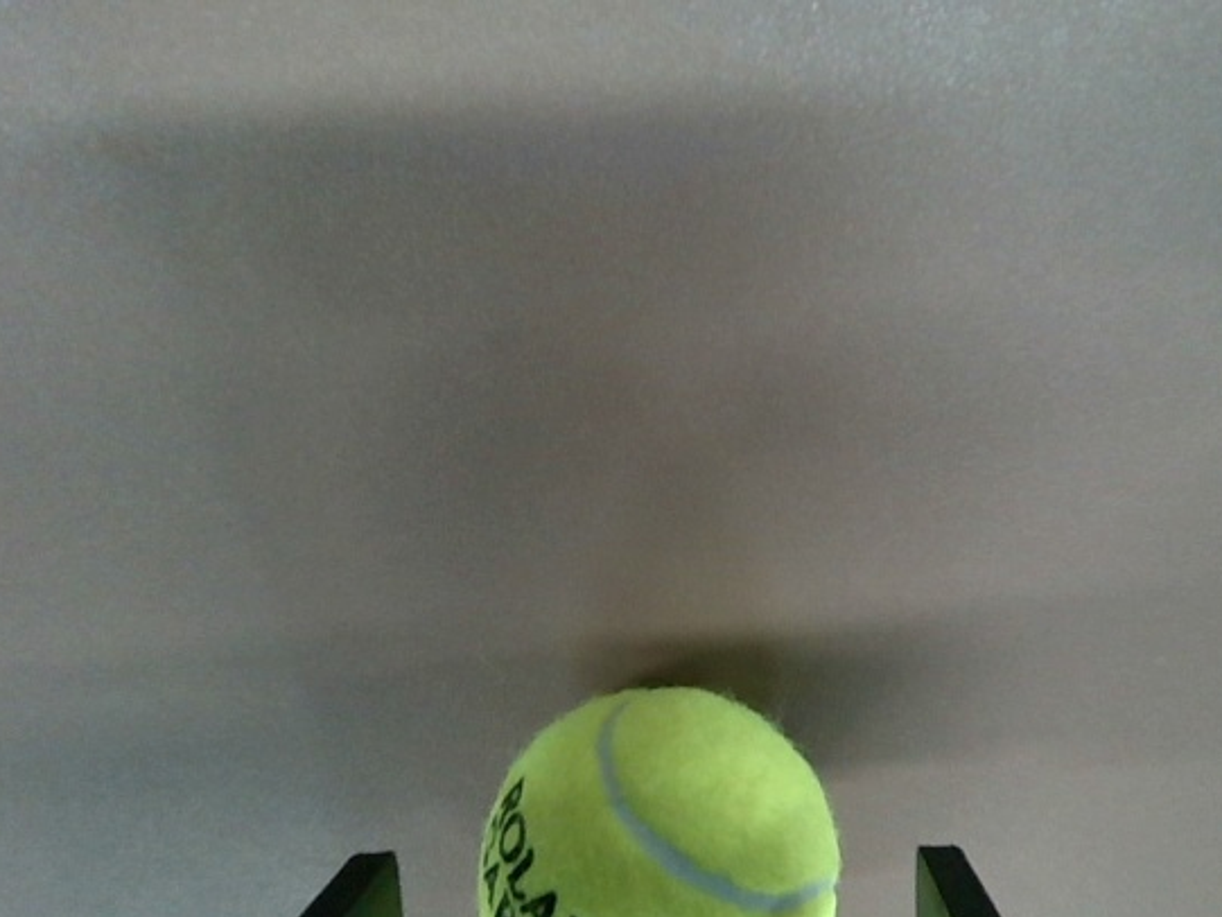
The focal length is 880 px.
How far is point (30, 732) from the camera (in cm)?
19.5
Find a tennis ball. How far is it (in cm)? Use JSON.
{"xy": [658, 852], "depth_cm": 14.0}
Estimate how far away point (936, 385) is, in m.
0.154
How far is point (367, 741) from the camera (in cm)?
19.4
